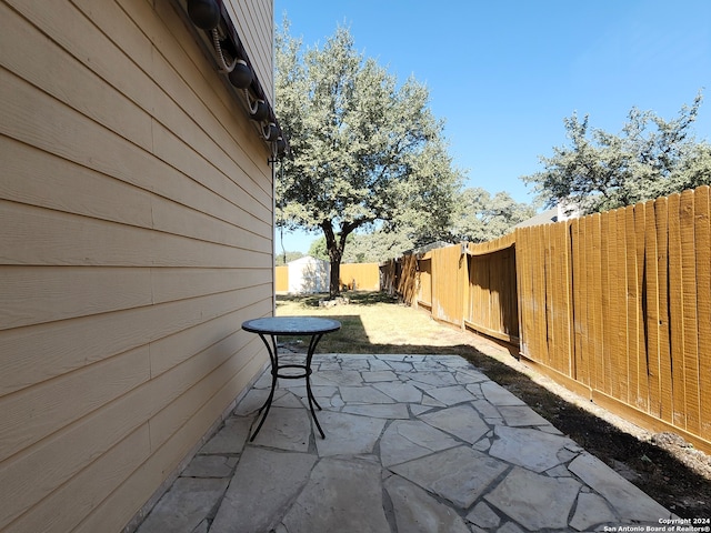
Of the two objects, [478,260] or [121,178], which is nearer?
[121,178]

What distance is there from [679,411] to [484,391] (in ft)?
4.46

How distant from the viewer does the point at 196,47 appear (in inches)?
82.6

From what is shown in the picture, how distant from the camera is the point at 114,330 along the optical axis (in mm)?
1298

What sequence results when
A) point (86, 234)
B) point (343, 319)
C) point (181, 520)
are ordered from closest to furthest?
point (86, 234)
point (181, 520)
point (343, 319)

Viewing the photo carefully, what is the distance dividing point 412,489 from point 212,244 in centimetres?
196

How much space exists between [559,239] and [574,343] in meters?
1.01

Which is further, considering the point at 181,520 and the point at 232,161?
the point at 232,161

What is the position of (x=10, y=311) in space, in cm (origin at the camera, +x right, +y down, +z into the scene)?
(-93, 12, 88)

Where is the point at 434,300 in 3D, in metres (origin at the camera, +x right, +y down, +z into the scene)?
(1.86, 0.79, 7.70)

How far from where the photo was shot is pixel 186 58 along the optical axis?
1.97 metres

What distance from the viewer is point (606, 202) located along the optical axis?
13.9 m

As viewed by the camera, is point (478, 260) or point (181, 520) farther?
point (478, 260)

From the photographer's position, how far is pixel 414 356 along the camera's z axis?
443 cm

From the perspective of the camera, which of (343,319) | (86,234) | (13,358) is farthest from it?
(343,319)

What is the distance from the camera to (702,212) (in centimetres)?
188

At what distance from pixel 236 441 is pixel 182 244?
4.35 feet

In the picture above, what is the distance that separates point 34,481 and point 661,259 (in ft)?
10.5

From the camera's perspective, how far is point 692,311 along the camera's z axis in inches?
76.9

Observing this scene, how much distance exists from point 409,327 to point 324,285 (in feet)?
39.4

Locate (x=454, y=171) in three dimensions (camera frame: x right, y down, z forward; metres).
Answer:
(3.31, -3.16, 10.94)

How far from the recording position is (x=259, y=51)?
368cm

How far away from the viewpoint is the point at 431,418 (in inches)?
101
